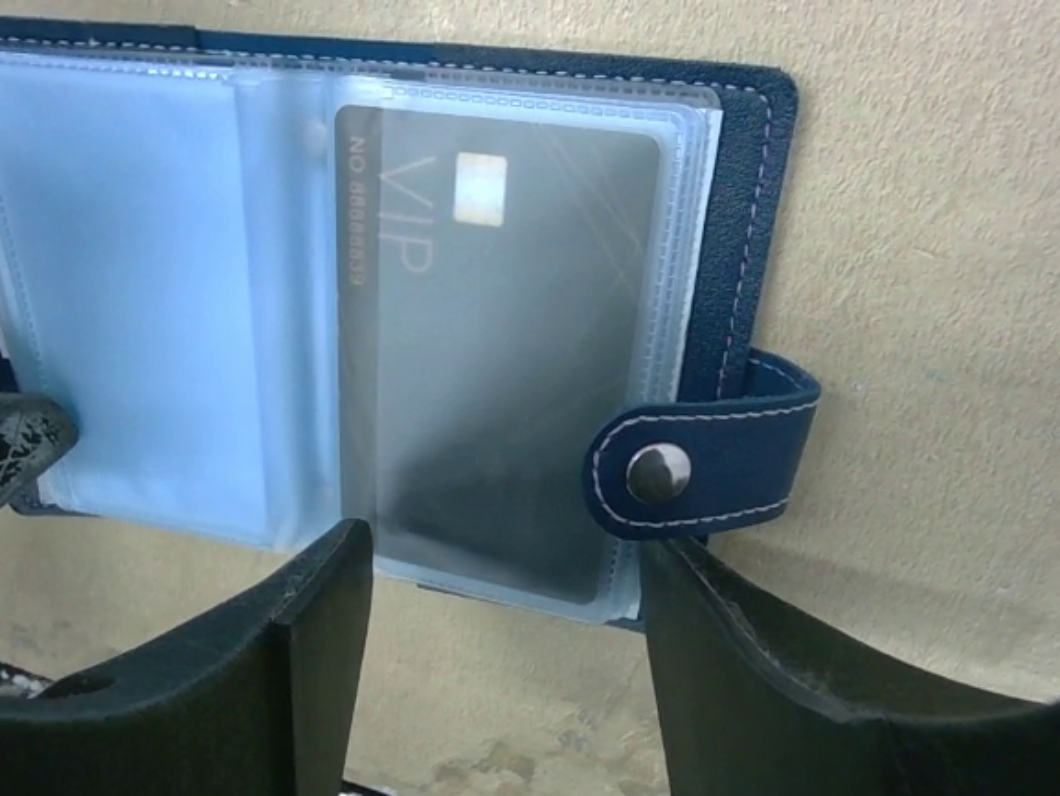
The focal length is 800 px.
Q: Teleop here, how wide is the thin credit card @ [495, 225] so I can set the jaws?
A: 5.3 centimeters
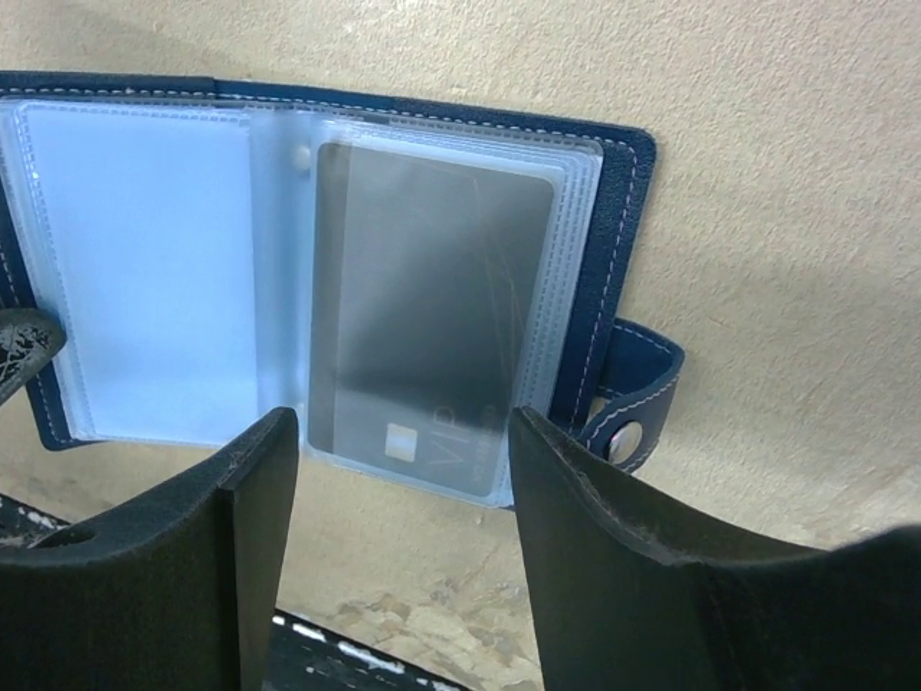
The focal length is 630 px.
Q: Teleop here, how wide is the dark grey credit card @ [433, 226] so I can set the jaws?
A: 5.3 centimeters
